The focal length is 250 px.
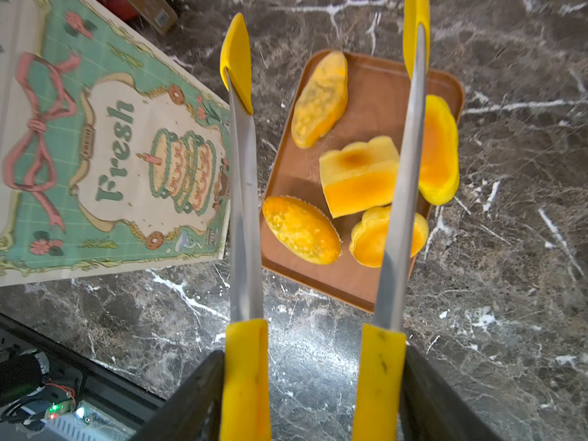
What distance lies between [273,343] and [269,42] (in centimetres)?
43.0

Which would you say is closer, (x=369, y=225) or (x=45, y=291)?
(x=369, y=225)

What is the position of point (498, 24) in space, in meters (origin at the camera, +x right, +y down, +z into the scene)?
(0.268, -0.240, 0.302)

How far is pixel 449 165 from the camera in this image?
265 mm

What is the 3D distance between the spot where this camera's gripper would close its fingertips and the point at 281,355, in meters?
0.297

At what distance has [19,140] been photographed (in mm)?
177

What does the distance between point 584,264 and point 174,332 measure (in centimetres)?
56.2

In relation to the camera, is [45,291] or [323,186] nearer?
[323,186]

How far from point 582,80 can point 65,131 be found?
0.536m

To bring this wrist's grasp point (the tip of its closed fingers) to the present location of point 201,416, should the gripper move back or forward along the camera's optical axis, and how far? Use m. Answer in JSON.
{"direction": "back", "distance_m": 0.020}

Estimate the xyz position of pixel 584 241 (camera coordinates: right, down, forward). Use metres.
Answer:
(0.343, 0.024, 0.265)

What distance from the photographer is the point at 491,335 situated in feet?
0.942

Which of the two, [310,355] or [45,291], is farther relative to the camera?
[45,291]

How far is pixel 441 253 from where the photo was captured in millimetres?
308

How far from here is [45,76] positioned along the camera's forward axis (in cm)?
18.4

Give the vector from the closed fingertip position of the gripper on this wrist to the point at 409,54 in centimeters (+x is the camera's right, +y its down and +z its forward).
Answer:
(4.6, -12.2, 1.6)

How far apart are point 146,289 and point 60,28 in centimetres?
34.5

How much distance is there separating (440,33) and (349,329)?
1.306ft

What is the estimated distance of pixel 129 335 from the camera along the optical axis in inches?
17.12

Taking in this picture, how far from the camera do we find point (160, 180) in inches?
10.94

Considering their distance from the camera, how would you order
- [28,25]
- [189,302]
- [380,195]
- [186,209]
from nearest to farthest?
[28,25] < [380,195] < [186,209] < [189,302]

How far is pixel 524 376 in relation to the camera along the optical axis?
0.275 m

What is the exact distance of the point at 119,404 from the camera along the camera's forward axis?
1.417 feet

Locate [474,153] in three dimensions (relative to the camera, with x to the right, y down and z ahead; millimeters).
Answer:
(235, -81, 303)

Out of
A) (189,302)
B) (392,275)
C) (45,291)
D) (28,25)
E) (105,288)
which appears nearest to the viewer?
(392,275)

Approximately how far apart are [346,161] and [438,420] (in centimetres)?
25.2

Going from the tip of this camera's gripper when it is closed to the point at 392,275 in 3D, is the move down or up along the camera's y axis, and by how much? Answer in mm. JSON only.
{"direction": "up", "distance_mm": 33}
